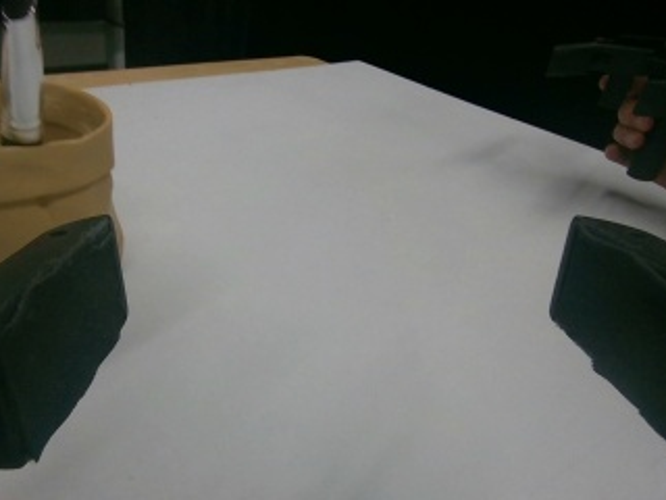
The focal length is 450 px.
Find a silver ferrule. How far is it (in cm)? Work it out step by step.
Location: (21, 71)
Edges: (1, 71), (42, 71)
Span in pixels = 42 - 1 = 41 px
Actual span ≈ 1.1 cm
Depth = focal length · actual span / span in pixels = 450 · 1.1 / 41 = 12.1 cm
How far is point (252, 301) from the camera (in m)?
0.222
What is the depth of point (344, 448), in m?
0.166
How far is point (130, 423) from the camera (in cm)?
15.8
